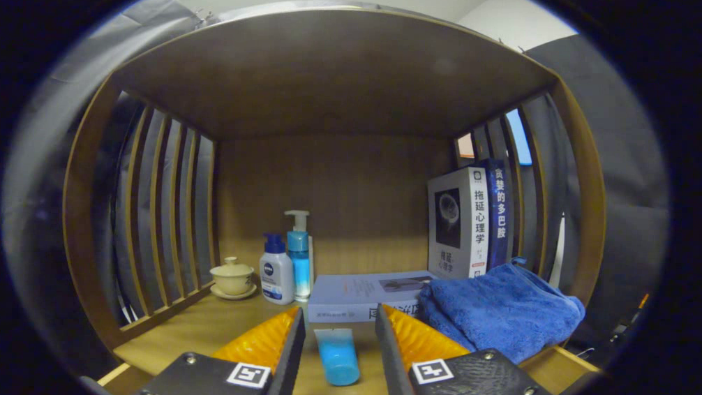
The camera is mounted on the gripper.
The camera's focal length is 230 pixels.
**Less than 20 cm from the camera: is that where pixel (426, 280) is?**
no

